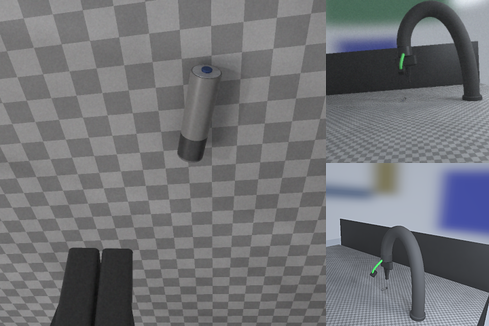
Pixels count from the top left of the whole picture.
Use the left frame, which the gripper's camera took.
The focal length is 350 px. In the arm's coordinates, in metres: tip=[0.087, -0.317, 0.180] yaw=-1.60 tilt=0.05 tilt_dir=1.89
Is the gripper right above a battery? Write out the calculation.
Battery: pixel (198, 111)
Going straight down, the gripper lands at: (128, 90)
Offset right in the picture ≈ 0.034 m
Offset up in the picture ≈ -0.001 m
Picture right, in the arm's axes = (cos(yaw), sin(yaw)) = (cos(-1.60), sin(-1.60)) = (-0.029, -1.000)
Picture up, in the arm's axes = (-sin(yaw), cos(yaw)) = (1.000, -0.029)
Move = offset right × picture right + offset up × picture up = 0.034 × (-0.029, -1.000) + (-0.001) × (1.000, -0.029) = (-0.002, -0.034) m
New position = tip + move = (0.087, -0.317) + (-0.002, -0.034) = (0.085, -0.351) m
Length of the move = √((-0.002)² + (-0.034)²) = 0.034 m
Lined up (within 0.02 m)? 0.034 ≥ 0.02, so no
